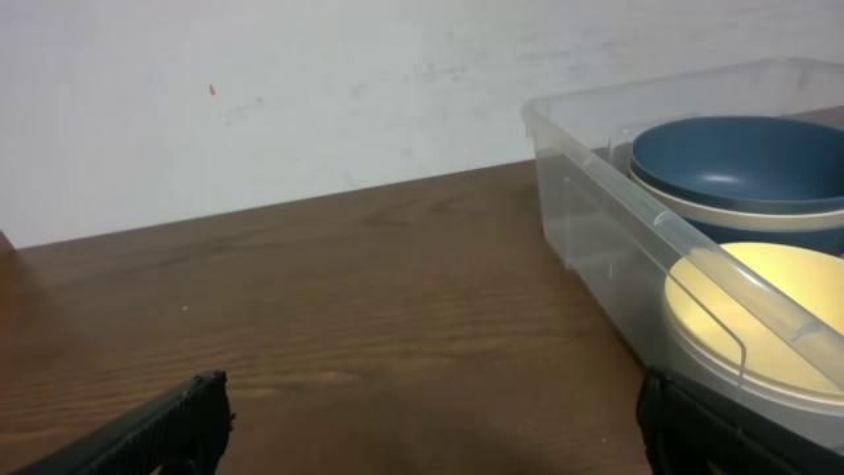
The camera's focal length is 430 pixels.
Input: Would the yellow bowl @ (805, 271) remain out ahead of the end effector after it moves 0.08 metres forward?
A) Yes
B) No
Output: A) Yes
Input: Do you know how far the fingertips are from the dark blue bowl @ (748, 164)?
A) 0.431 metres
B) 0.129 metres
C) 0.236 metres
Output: A) 0.431 metres
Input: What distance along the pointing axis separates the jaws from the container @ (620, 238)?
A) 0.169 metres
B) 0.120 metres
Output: A) 0.169 metres
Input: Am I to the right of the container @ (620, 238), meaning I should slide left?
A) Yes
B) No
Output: B) No
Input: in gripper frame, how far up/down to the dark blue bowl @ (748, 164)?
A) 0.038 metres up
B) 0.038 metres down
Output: B) 0.038 metres down
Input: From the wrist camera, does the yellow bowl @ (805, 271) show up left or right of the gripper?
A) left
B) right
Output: B) right
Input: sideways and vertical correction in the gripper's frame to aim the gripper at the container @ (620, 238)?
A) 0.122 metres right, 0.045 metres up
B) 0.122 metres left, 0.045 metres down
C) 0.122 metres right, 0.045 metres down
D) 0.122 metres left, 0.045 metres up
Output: C) 0.122 metres right, 0.045 metres down
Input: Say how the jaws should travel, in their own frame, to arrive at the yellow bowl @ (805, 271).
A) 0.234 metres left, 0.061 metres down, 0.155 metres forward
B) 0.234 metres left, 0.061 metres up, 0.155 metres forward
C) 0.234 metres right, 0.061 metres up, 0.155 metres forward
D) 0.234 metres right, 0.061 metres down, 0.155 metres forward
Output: D) 0.234 metres right, 0.061 metres down, 0.155 metres forward
